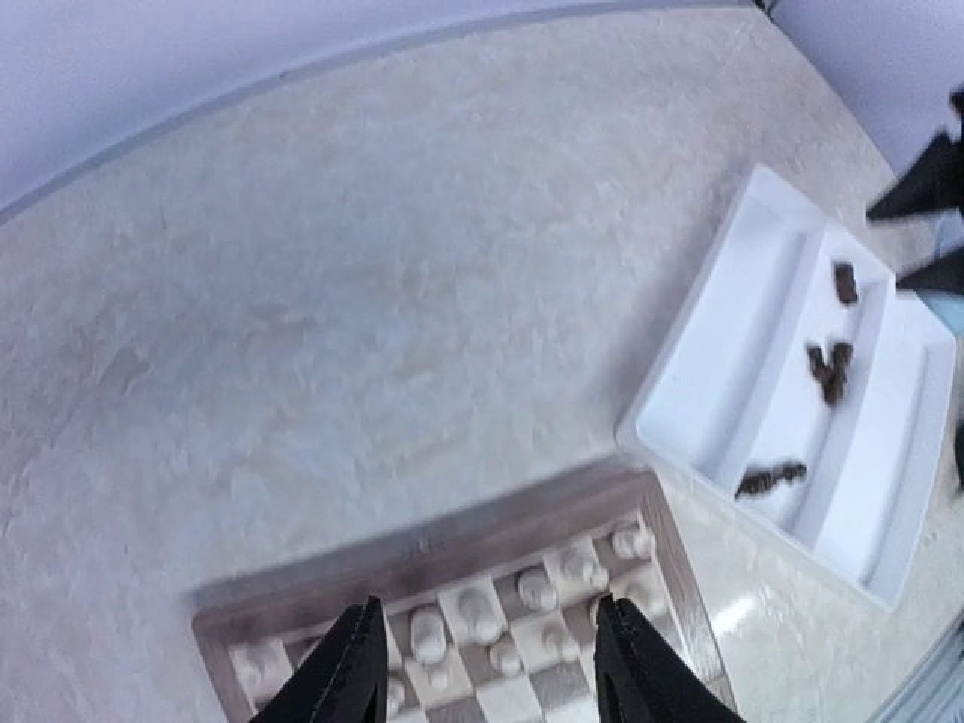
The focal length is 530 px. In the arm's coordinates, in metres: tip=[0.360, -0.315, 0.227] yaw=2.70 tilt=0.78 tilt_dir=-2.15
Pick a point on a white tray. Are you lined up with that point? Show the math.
White tray: pixel (728, 402)
Where the gripper would land, going straight down: (442, 564)
Offset right in the picture ≈ 0.201 m
Offset up in the picture ≈ 0.096 m
Picture right, in the arm's axes = (cos(yaw), sin(yaw)) = (cos(2.70), sin(2.70)) = (-0.904, 0.427)
Picture up, in the arm's axes = (-sin(yaw), cos(yaw)) = (-0.427, -0.904)
Move = offset right × picture right + offset up × picture up = 0.201 × (-0.904, 0.427) + 0.096 × (-0.427, -0.904) = (-0.223, -0.001) m
Goal = tip + move = (0.360, -0.315) + (-0.223, -0.001) = (0.137, -0.316) m
Distance to move = √((-0.223)² + (-0.001)²) = 0.223 m
Lined up (within 0.02 m)? 0.223 ≥ 0.02, so no
